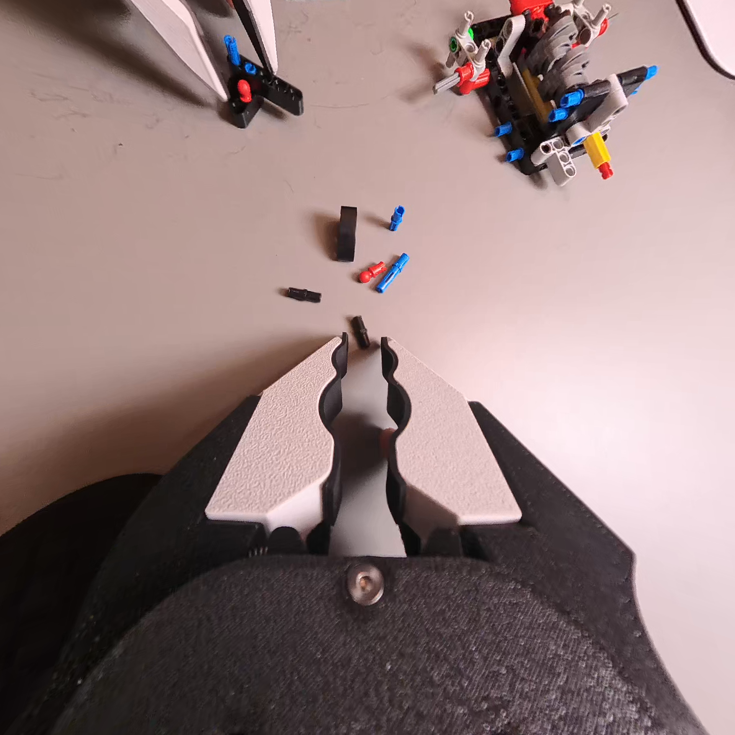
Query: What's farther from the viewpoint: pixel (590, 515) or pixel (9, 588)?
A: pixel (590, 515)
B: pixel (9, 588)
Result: B: pixel (9, 588)
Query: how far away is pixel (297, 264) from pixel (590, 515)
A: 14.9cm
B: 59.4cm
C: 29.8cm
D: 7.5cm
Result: A: 14.9cm
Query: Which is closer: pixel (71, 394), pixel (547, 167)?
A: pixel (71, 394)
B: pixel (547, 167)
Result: A: pixel (71, 394)
